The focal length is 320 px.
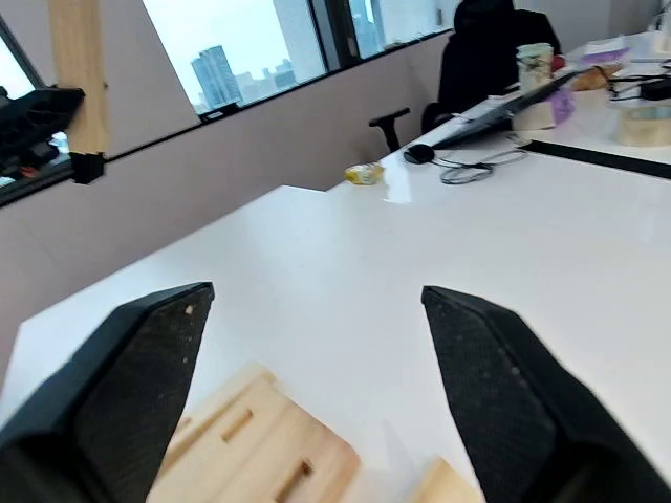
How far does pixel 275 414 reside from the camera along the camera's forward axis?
0.31m

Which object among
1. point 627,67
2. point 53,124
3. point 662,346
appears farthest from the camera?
point 627,67

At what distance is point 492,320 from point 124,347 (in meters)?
0.08

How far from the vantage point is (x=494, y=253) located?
0.44 metres

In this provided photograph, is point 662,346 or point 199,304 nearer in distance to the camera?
point 199,304

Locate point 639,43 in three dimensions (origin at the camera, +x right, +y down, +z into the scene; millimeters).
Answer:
(905, -667, 902)

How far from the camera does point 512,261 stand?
419mm

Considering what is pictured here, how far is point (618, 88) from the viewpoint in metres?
0.81

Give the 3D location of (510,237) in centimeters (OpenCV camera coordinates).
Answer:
(26.0, -4.8, 46.2)

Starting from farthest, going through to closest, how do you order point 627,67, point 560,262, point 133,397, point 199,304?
point 627,67
point 560,262
point 199,304
point 133,397

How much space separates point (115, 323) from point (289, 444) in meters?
0.25

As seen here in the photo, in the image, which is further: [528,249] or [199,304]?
[528,249]

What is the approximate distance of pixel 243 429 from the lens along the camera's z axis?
30.5 centimetres

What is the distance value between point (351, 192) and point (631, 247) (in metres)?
0.55

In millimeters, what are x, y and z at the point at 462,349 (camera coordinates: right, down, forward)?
(33, 19, 79)

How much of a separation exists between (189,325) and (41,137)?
0.22 m

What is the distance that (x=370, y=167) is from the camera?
79.6cm

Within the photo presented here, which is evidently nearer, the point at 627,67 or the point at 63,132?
the point at 63,132

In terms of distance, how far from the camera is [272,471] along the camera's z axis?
262mm

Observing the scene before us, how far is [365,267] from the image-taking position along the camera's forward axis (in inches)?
20.07

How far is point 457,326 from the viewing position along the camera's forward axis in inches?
3.19

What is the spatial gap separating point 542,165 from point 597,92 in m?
0.46

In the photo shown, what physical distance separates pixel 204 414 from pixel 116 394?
12.53 inches
